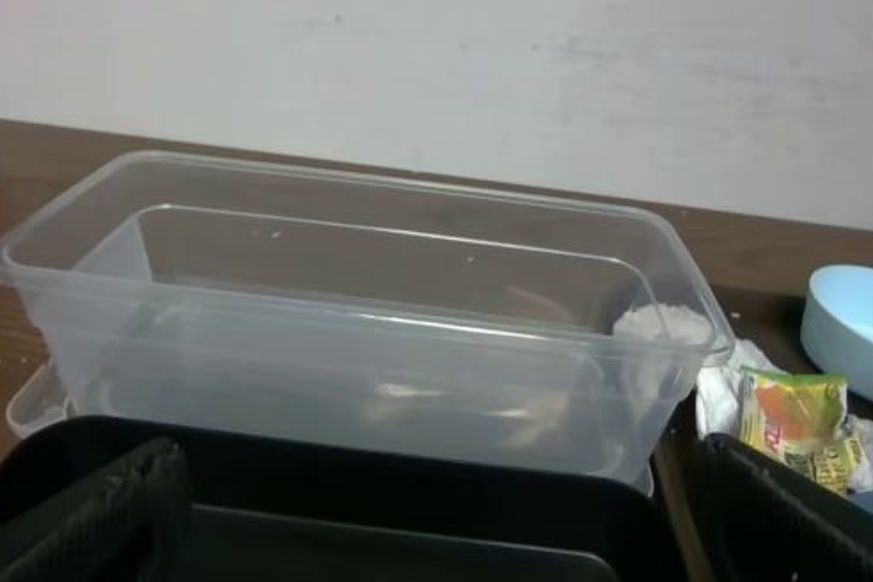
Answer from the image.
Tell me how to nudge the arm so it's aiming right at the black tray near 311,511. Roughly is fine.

Left by 6cm, down by 15cm

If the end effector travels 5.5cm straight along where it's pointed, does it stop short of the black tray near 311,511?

Yep

